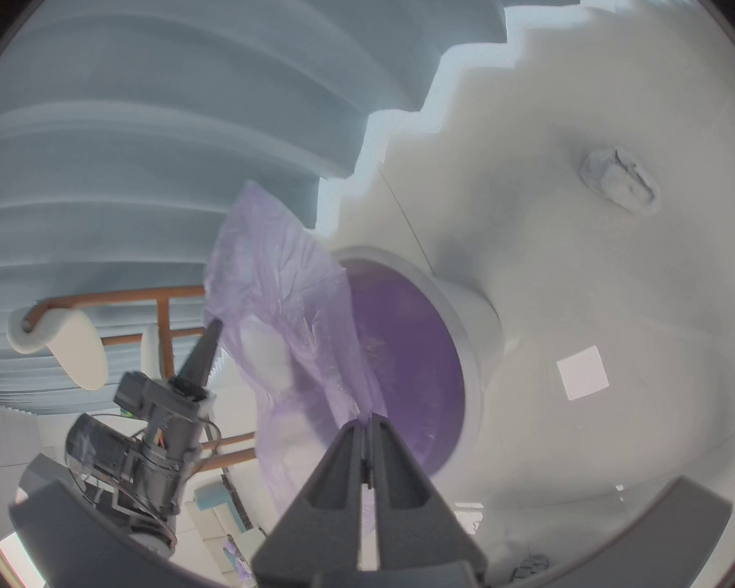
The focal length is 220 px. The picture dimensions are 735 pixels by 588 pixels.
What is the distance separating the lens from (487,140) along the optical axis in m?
0.302

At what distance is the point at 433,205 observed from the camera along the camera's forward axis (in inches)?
14.94

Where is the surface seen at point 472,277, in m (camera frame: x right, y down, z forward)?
(0.167, -0.027, 0.341)

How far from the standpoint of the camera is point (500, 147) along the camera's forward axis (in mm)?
290

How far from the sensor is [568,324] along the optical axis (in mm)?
241

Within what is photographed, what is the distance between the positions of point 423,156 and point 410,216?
119 millimetres

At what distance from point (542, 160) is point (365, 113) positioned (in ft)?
1.173

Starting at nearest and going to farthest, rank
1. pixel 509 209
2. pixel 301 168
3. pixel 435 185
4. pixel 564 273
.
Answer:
pixel 564 273
pixel 509 209
pixel 435 185
pixel 301 168

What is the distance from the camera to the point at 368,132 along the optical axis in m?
0.465

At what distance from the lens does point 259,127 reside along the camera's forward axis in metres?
0.295

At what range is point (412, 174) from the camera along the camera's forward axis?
0.403 m

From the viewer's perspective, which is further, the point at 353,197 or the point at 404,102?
the point at 353,197

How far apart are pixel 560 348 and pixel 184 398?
0.449 m

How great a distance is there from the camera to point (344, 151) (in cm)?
42.5

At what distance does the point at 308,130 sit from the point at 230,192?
0.197m

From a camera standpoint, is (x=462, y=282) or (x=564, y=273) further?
(x=462, y=282)

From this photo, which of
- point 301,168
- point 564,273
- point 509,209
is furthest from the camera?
point 301,168

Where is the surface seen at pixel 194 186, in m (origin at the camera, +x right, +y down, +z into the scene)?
(-0.328, -0.208, 0.342)

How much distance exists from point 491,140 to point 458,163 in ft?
0.224

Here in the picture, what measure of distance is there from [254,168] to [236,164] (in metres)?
0.039

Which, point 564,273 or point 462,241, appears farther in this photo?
point 462,241

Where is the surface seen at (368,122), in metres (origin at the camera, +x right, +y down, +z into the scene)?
(0.001, -0.373, 0.423)

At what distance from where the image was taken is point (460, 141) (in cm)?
33.3
